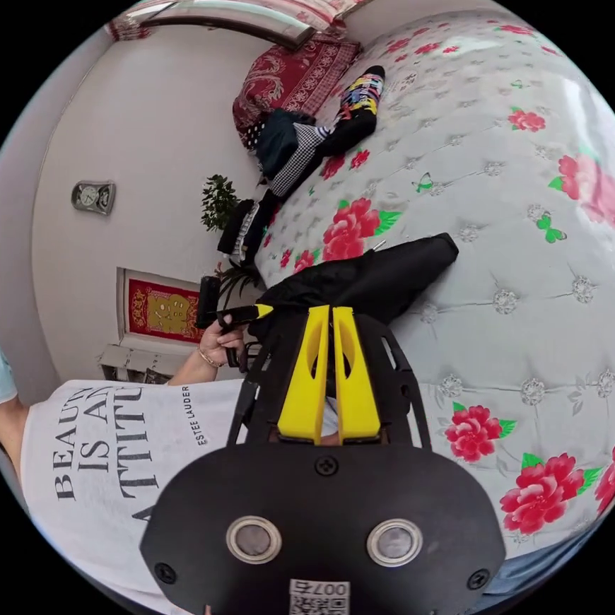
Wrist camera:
Question: Please tell me the depth of pixel (x=469, y=418) as seen from the camera. Give it in inches. Leave out the unit.
Answer: 6.2

Question: What's the spatial distance between pixel (x=346, y=168) and pixel (x=171, y=212) (inches)? Leave out the unit.
Answer: 55.8

Question: What's the distance between pixel (x=439, y=377) and pixel (x=162, y=276) (inches)? Leave out the unit.
Answer: 75.1

Question: Check whether the distance from the camera to pixel (x=162, y=276) exceeds 24 inches. (yes/no)
Answer: yes

Question: Would you say pixel (x=171, y=212) sits under 20 inches away from the camera? (yes/no)
Answer: no

Question: Taking pixel (x=484, y=367) as the closer one, how much farther is pixel (x=439, y=377) (inches)? Leave out the unit.
Answer: 1.7

Question: pixel (x=346, y=168) or pixel (x=206, y=208) nearer to camera
Answer: pixel (x=346, y=168)

